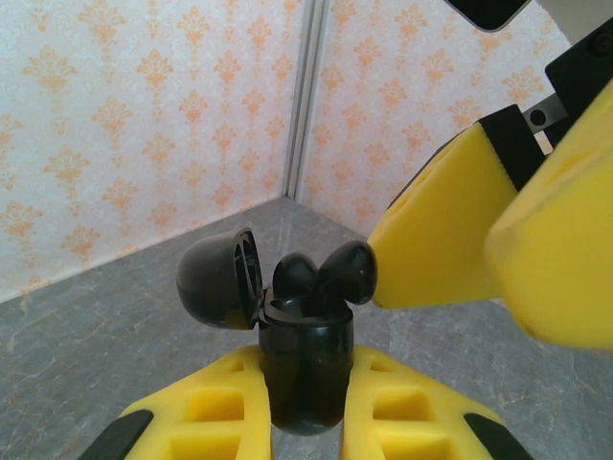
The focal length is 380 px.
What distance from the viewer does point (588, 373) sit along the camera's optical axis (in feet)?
1.784

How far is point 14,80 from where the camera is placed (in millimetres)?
440

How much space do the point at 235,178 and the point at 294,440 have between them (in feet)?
1.753

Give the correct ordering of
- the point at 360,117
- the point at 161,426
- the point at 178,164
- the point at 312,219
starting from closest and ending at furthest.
the point at 161,426, the point at 178,164, the point at 360,117, the point at 312,219

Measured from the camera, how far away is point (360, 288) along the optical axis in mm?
79

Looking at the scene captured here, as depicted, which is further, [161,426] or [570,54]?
[570,54]

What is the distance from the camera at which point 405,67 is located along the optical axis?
68.4 centimetres

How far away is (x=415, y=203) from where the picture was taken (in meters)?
0.107

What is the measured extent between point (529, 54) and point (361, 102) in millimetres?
297

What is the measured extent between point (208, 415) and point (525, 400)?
0.553m

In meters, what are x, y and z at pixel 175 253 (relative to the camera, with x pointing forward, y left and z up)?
(0.653, 0.219, -0.039)

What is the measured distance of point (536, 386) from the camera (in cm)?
50.9

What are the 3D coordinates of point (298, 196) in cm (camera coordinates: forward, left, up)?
(93.6, 0.9, 8.4)

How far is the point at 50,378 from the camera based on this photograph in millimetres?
418

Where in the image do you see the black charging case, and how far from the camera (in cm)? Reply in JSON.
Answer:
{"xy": [305, 359], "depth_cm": 7.1}

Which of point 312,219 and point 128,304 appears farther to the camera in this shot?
point 312,219

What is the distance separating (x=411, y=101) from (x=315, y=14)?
10.12 inches

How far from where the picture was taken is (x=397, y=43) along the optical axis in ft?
2.227
